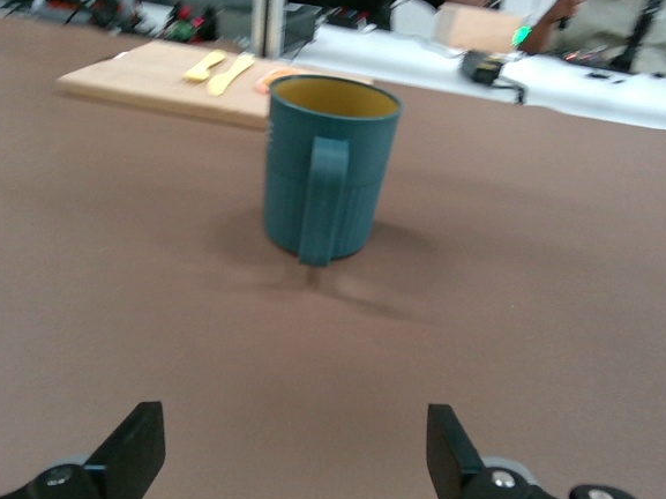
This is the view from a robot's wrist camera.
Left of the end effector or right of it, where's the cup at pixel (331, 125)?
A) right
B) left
A) right

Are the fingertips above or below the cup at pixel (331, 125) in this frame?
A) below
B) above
A) below

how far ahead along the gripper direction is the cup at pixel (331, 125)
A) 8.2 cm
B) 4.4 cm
A) 8.2 cm

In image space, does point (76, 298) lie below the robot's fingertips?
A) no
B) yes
A) no

